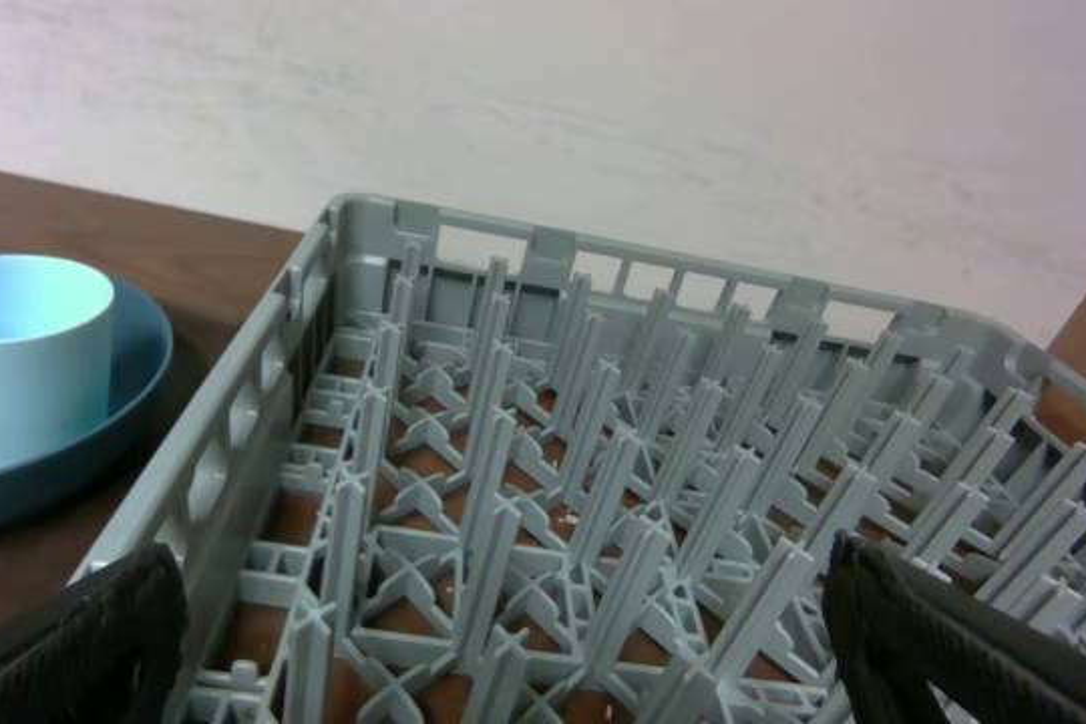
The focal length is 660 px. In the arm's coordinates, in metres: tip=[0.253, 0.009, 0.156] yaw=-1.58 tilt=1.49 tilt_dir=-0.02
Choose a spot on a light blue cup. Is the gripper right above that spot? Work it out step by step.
Light blue cup: at (1, 318)
Where the gripper would land: below the image
Error right in the image ≈ -0.210 m
Error up in the image ≈ 0.194 m
Image right, in the arm's axes = (cos(yaw), sin(yaw)) = (cos(-1.58), sin(-1.58)) = (-0.009, -1.000)
Image up, in the arm's axes = (-sin(yaw), cos(yaw)) = (1.000, -0.009)
Move = error right × image right + error up × image up = -0.210 × (-0.009, -1.000) + 0.194 × (1.000, -0.009) = (0.196, 0.208) m
Target = tip + move = (0.253, 0.009) + (0.196, 0.208) = (0.449, 0.217) m
Distance to move = √(0.196² + 0.208²) = 0.286 m
Lined up (within 0.02 m)? 0.286 ≥ 0.02, so no
